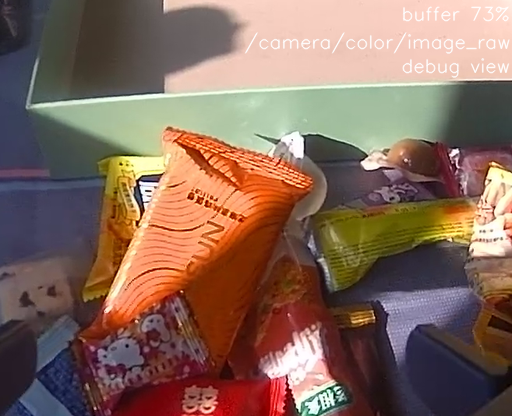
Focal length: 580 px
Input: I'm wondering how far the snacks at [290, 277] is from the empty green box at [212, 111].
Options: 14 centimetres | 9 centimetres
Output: 9 centimetres
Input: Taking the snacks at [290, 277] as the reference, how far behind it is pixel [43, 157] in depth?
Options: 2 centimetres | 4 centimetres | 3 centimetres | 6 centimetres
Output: 6 centimetres
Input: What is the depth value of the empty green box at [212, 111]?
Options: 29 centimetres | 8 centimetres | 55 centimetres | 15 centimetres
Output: 29 centimetres
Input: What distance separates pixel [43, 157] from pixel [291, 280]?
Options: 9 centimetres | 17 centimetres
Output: 17 centimetres
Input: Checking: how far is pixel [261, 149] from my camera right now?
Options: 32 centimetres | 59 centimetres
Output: 32 centimetres
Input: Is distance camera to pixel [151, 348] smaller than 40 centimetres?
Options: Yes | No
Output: Yes
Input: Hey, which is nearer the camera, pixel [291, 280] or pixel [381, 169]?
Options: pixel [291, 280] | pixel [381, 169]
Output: pixel [291, 280]
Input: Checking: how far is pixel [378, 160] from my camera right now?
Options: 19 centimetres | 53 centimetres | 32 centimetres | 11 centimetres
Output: 32 centimetres
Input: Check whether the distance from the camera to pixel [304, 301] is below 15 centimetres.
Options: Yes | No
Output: No
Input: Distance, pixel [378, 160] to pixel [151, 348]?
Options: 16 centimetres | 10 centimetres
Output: 16 centimetres
